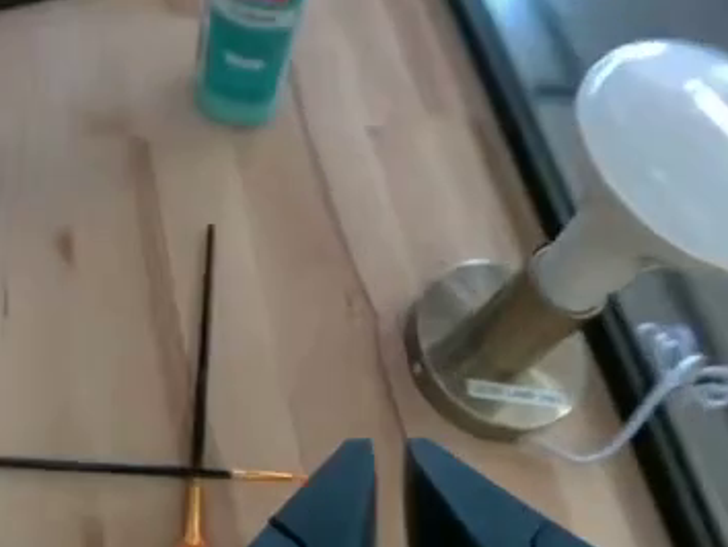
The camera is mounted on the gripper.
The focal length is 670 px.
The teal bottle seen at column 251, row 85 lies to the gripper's left.
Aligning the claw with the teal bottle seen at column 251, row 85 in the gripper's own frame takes 0.057 m left and 0.066 m up.
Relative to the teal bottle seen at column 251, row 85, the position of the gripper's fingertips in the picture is lower.
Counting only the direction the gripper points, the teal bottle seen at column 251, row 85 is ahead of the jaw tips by 0.289 m.
